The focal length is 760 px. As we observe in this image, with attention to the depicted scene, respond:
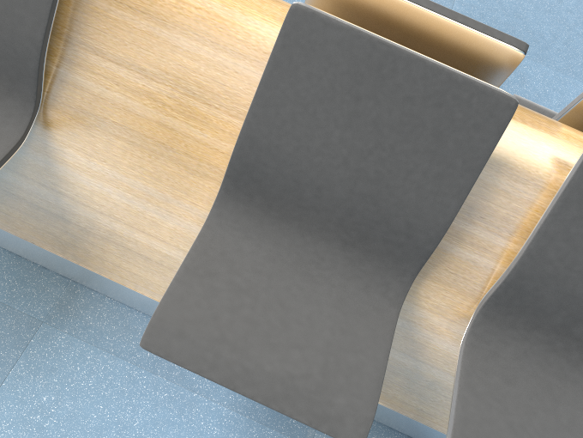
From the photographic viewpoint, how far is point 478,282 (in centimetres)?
176

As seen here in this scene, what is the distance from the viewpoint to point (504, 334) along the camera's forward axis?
176cm

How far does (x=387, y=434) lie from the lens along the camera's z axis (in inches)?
78.5

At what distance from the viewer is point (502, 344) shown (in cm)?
177

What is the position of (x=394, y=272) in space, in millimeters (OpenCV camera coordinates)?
(235, 121, 1752)

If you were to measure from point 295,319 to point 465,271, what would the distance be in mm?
413

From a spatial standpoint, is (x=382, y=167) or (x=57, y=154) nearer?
(x=382, y=167)

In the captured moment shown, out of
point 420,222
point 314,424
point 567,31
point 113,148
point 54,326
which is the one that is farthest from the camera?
point 567,31

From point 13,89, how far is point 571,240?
1.27 m

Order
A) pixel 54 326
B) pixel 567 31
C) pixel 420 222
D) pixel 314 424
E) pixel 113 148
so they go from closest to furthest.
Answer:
pixel 314 424, pixel 420 222, pixel 113 148, pixel 54 326, pixel 567 31

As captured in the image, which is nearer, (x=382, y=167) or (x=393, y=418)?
(x=382, y=167)

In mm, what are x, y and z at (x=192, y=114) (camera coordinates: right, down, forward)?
(-225, -236, 1709)

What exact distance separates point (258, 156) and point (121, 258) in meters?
0.52

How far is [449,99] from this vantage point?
1513 millimetres

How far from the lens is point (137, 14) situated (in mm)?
1624

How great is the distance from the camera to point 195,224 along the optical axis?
6.05 ft

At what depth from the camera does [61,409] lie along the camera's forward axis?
180 cm

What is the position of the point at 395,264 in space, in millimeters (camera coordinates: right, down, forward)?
(235, 101, 1740)

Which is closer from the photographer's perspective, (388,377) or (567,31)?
(388,377)

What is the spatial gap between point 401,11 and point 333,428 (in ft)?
2.91

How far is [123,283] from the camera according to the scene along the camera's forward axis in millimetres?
1974

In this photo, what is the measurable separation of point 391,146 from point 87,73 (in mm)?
713

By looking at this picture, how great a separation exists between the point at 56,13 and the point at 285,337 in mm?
875
